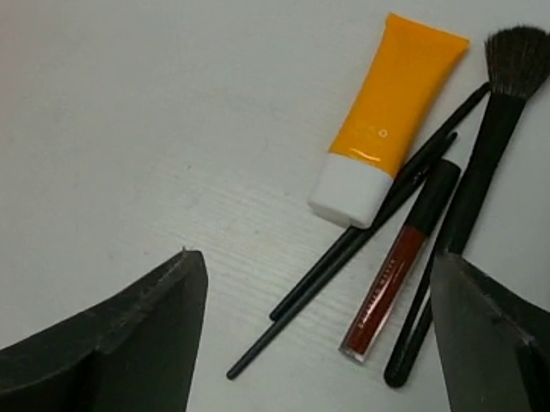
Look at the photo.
To shift a zoomed-in viewing window from the large brush near x=524, y=55 over to the orange-white tube near x=417, y=55, would the window move left or right?
A. right
B. left
B
If I draw an arrow from the large brush near x=524, y=55 to the gripper, does it point right or left?
A. left
B. right
A
